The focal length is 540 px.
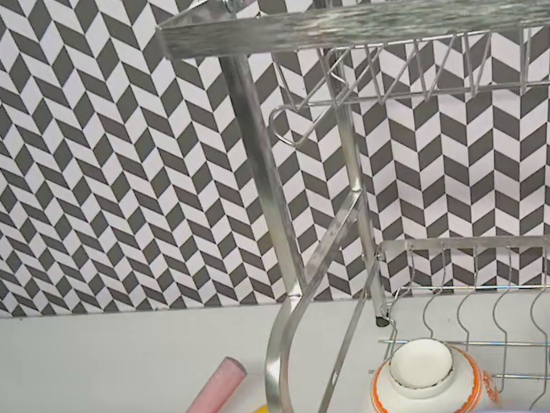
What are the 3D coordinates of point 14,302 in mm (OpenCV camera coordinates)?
(-358, 136, 815)

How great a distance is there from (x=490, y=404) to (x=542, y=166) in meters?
0.259

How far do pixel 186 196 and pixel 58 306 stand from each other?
0.284m

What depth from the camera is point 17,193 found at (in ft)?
2.349

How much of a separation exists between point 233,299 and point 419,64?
1.152ft

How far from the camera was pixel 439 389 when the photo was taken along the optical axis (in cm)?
34.3

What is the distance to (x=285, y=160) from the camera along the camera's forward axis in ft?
1.945

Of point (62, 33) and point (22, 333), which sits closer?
point (62, 33)

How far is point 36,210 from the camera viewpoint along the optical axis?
0.719m

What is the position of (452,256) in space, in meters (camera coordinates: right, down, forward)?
(0.202, 0.054, 0.585)

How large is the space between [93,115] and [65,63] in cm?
5.0

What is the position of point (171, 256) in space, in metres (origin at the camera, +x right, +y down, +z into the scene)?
(-0.121, 0.064, 0.693)

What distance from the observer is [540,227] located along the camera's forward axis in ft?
1.767

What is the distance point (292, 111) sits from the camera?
57.3 cm

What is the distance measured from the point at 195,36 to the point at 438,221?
0.395 meters

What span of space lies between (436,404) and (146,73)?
16.45 inches

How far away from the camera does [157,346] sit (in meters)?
0.656

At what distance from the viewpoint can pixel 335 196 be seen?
0.594 metres

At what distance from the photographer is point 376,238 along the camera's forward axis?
1.976 feet
